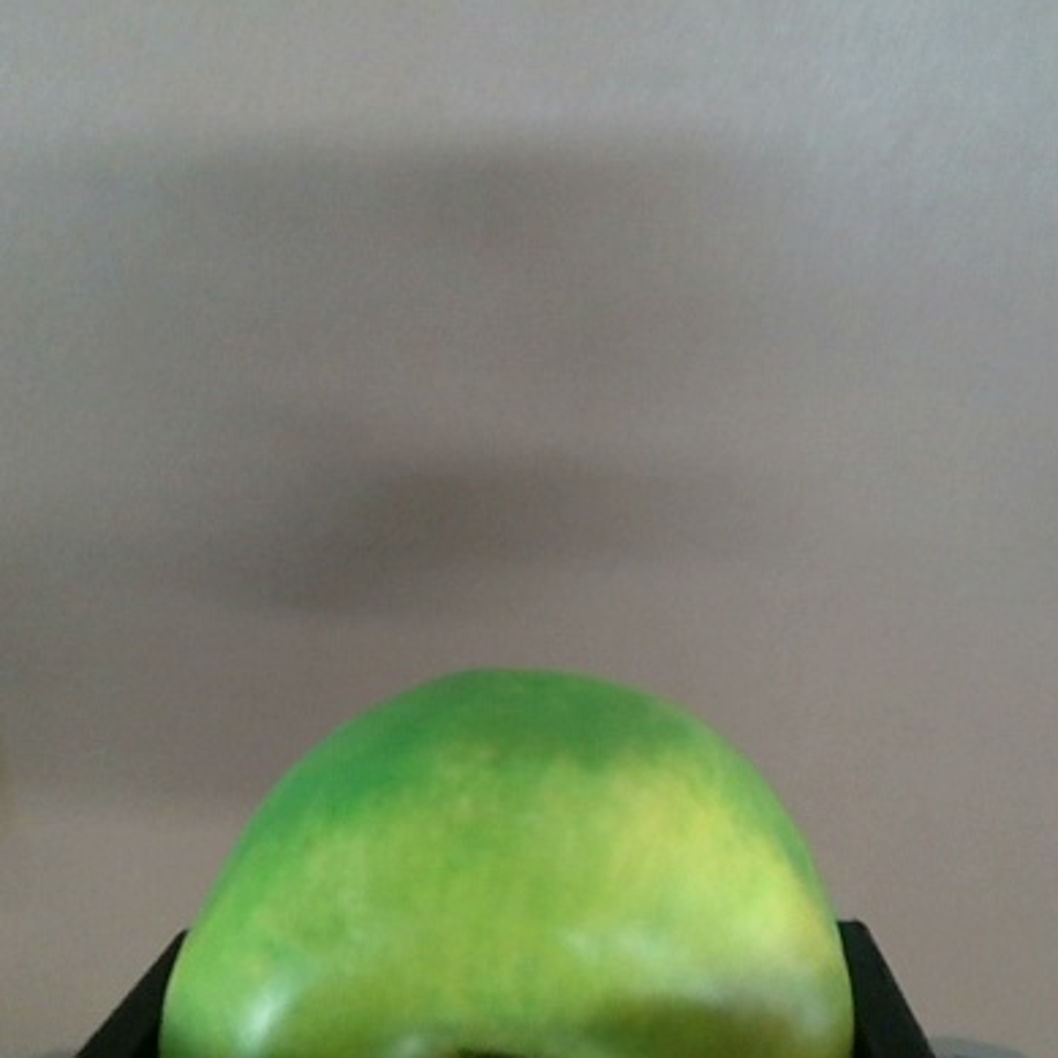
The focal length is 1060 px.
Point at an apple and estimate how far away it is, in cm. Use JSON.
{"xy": [512, 958], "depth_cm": 10.3}
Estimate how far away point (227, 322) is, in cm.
37.9
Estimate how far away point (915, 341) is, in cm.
35.6
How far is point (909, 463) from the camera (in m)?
0.37
